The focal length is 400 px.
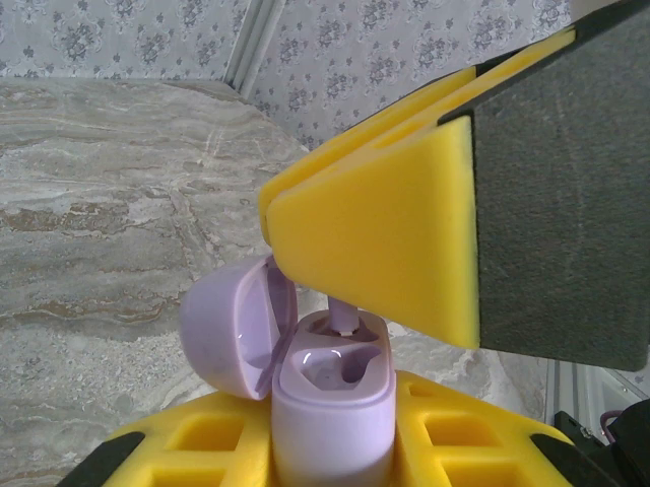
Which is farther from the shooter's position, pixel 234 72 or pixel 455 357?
pixel 234 72

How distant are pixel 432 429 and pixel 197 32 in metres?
0.741

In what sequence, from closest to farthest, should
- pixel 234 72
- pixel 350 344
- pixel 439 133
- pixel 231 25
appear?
pixel 439 133
pixel 350 344
pixel 231 25
pixel 234 72

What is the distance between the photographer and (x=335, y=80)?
714mm

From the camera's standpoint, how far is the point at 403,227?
60mm

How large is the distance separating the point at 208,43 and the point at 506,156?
759 millimetres

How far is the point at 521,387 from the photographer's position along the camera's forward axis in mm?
489

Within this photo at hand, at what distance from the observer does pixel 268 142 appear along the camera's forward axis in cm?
64.1

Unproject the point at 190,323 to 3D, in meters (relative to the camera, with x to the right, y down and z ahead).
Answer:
(-0.022, 0.013, 0.063)

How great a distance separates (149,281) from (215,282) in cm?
30.8

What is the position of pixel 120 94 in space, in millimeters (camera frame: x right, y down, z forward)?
(-283, -201, 532)

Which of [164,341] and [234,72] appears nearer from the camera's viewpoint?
[164,341]

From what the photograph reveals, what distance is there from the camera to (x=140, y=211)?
39.5cm

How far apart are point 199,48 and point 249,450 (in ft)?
2.480

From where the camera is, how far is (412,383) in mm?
79

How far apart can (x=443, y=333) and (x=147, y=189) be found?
0.426 metres

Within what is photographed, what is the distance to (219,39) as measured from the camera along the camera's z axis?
70.5 centimetres

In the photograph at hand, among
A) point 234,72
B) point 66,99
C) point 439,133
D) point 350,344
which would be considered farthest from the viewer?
point 234,72

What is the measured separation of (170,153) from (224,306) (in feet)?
1.581

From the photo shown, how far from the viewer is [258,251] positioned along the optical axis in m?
0.439

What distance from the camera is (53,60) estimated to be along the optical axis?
0.503 metres

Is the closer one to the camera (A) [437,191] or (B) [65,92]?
(A) [437,191]

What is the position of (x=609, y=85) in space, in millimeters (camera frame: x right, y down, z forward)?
(38, -21, 53)
